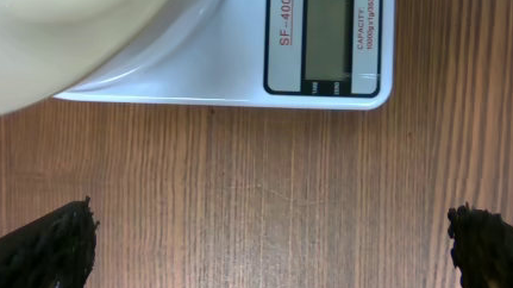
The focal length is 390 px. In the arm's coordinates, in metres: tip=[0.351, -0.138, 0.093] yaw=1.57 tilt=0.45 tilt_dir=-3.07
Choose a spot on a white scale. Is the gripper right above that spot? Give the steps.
White scale: pixel (270, 38)
Spot straight below the gripper: (288, 153)
Gap right in the image: about -0.008 m
Gap up in the image: about 0.056 m
Image right, in the arm's axes = (cos(yaw), sin(yaw)) = (cos(1.57), sin(1.57)) = (0.001, 1.000)
Image up, in the arm's axes = (-sin(yaw), cos(yaw)) = (-1.000, 0.001)
Move = gap right * image right + gap up * image up = -0.008 * (0.001, 1.000) + 0.056 * (-1.000, 0.001) = (-0.056, -0.008) m
Target = tip + move = (0.351, -0.138) + (-0.056, -0.008) = (0.295, -0.146) m
Distance to move = sqrt((-0.056)^2 + (-0.008)^2) = 0.057 m
Lined up (within 0.02 m)? 0.057 >= 0.02, so no
